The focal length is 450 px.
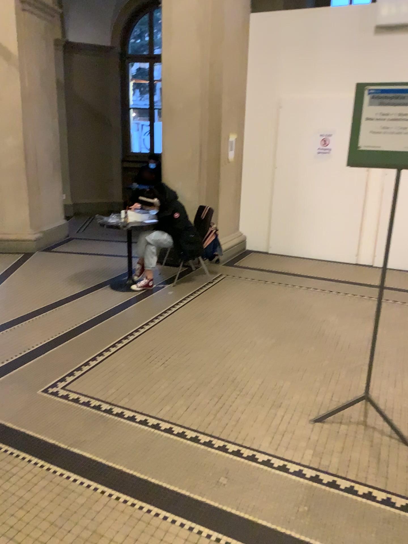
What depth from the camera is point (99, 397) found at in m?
2.73

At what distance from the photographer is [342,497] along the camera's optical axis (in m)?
2.01

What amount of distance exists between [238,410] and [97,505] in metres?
0.99

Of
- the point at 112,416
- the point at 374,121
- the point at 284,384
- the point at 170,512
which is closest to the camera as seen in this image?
the point at 170,512

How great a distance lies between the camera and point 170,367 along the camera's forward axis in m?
3.12

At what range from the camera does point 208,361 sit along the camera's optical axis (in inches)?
127

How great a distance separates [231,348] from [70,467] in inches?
62.2

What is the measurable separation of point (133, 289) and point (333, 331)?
6.46 ft

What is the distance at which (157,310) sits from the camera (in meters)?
4.12

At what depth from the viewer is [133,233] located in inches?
183

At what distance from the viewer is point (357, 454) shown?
2287 mm

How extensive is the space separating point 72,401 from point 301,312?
7.53 ft

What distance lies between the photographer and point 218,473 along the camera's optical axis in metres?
2.14

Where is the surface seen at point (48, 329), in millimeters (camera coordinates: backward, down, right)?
(-3660, 514, -1252)

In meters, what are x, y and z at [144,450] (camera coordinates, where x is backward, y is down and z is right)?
(-2.29, 0.94, -0.30)

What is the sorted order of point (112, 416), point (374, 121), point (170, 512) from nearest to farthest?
point (170, 512)
point (374, 121)
point (112, 416)

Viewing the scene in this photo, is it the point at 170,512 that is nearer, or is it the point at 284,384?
the point at 170,512

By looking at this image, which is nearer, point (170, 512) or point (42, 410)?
point (170, 512)

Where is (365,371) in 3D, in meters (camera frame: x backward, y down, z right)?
(-2.73, 0.64, 0.98)

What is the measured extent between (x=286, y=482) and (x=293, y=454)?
201 mm

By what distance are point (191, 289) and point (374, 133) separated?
2.78 m

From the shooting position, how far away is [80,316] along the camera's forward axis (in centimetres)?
394

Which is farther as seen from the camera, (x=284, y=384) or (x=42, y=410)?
(x=284, y=384)
